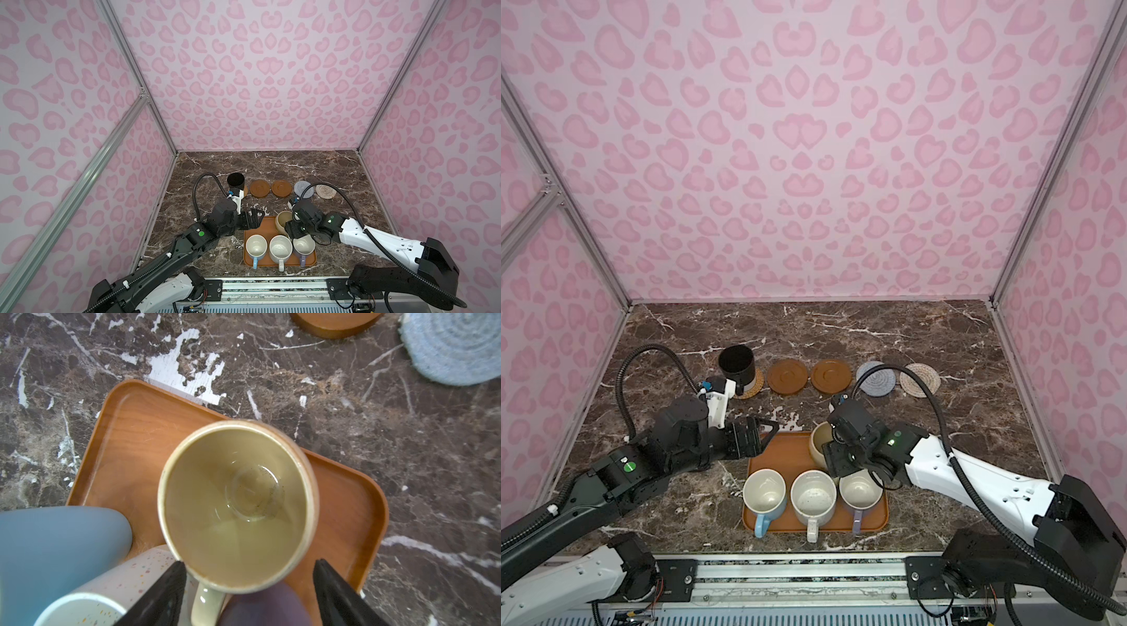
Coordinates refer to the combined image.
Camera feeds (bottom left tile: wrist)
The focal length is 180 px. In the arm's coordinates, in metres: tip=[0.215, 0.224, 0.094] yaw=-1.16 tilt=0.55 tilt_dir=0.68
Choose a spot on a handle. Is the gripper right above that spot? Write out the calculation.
Handle: pixel (206, 600)
Where the gripper would land: (247, 567)
Gap right in the image ≈ -0.026 m
Gap up in the image ≈ -0.022 m
Image right, in the arm's axes = (cos(yaw), sin(yaw)) = (cos(-1.16), sin(-1.16)) = (0.399, -0.917)
Image up, in the arm's axes = (-sin(yaw), cos(yaw)) = (0.917, 0.399)
Move = gap right · image right + gap up · image up = -0.026 · (0.399, -0.917) + (-0.022) · (0.917, 0.399) = (-0.031, 0.015) m
Goal = tip + move = (0.215, 0.224) + (-0.031, 0.015) = (0.184, 0.239) m
Length of the move = √((-0.031)² + 0.015²) = 0.034 m
Lined up (within 0.02 m)? 0.034 ≥ 0.02, so no
